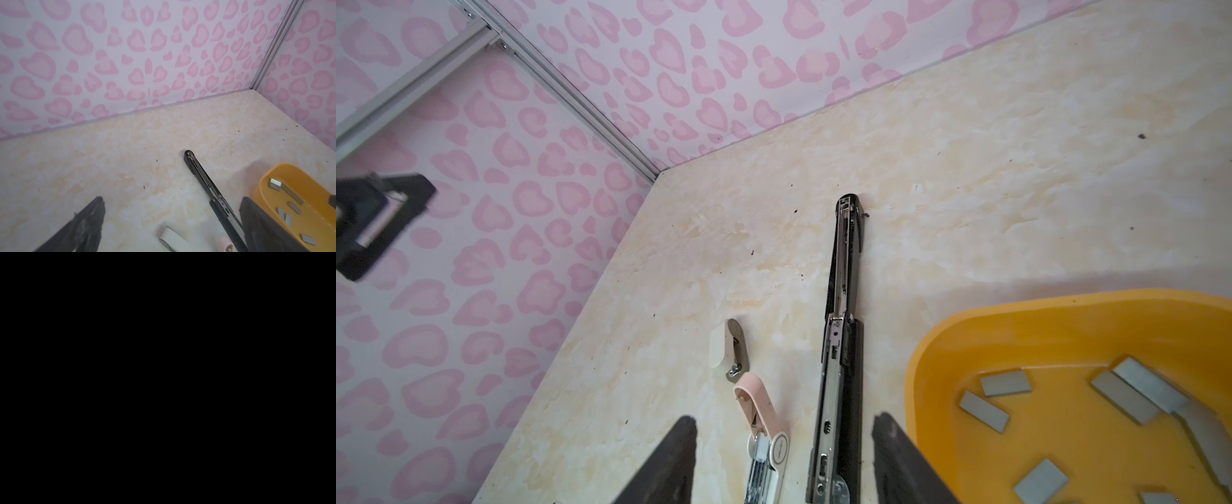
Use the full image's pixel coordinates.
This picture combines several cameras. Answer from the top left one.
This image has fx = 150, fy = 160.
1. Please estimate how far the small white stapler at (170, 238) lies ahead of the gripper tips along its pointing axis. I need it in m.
0.115 m
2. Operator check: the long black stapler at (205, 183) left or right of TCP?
right
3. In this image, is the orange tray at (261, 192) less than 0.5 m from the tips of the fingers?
yep
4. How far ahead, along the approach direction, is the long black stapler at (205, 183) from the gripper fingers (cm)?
20.9 cm
